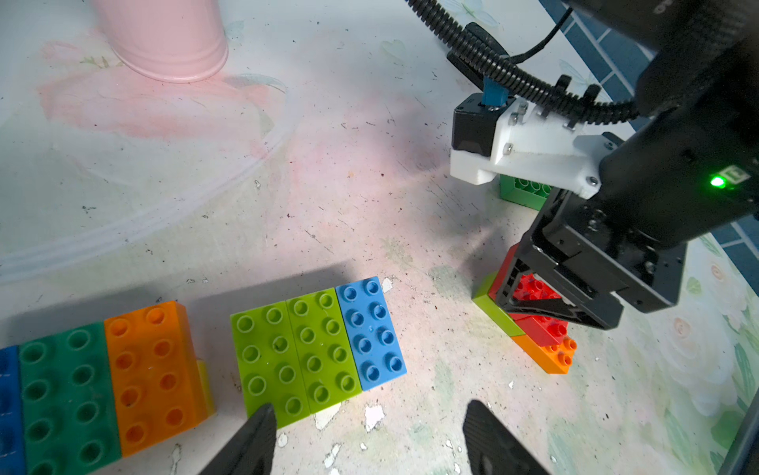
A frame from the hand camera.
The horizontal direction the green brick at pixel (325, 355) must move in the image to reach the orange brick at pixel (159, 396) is left.
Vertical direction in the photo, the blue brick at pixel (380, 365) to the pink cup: up.
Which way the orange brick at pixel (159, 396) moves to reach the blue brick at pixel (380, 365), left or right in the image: right.
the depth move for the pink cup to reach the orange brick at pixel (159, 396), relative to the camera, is closer
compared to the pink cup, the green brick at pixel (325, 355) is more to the right in this shot.
